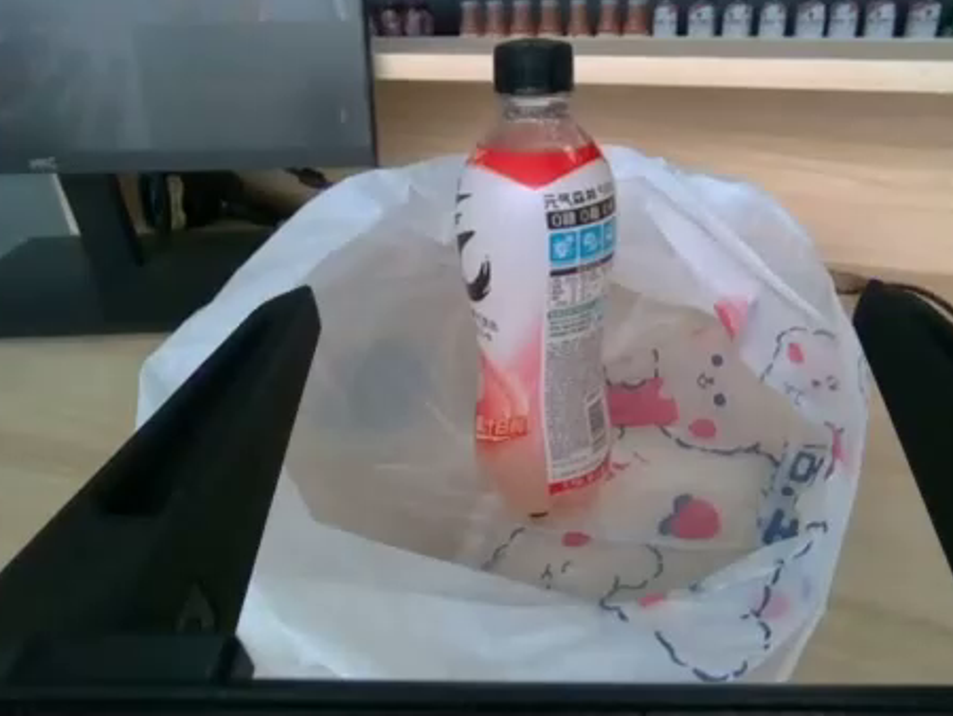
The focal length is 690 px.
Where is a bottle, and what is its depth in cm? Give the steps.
Location: (536, 261)
Opposite edges: (464, 277), (606, 277)
Apparent size = 606 - 464 = 142 px
Physical size ≈ 5.2 cm
Distance = focal length · physical size / apparent size = 690 · 5.2 / 142 = 25.3 cm
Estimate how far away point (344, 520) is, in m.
0.277
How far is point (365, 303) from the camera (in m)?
0.289
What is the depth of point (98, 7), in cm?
47.0
